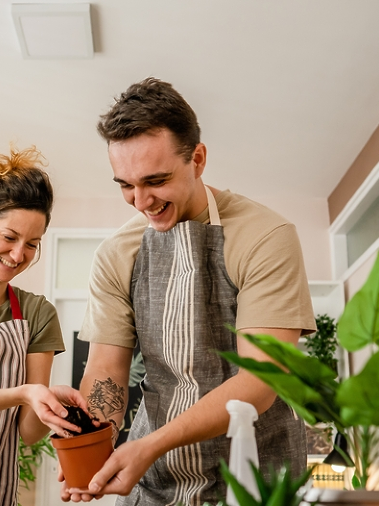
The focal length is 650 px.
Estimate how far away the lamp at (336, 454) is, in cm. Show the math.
Edge pixels: (346, 439), (333, 470)
Physical span ≈ 17.2 cm
Apparent span = sqrt((346 - 333)^2 + (470 - 439)^2) = 34 px
Depth = focal length * physical span / apparent span = 650 * 17.2 / 34 = 328.8 cm
